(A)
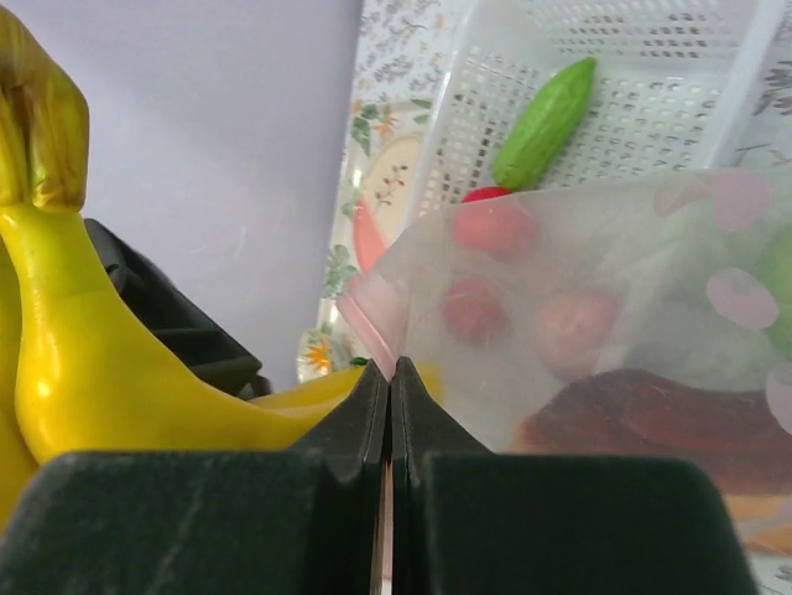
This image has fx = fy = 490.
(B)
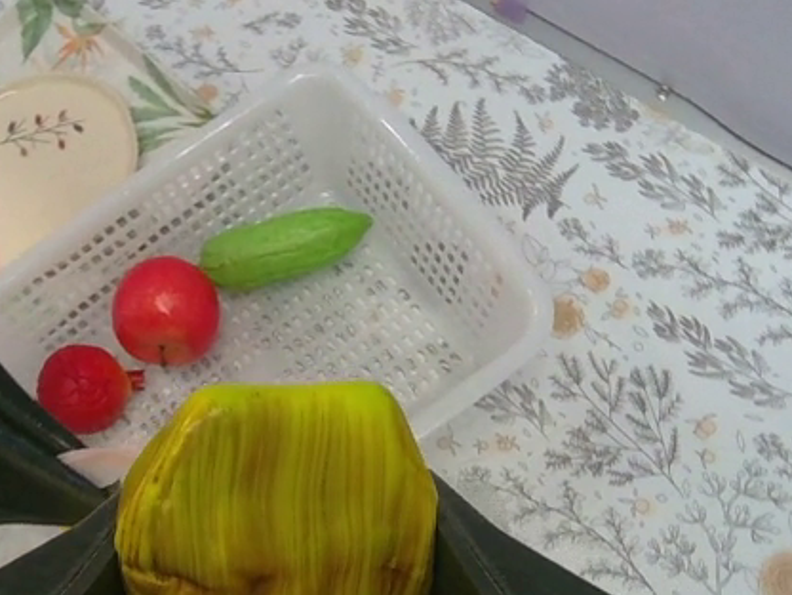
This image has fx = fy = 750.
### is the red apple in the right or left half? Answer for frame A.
right

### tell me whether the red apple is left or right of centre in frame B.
left

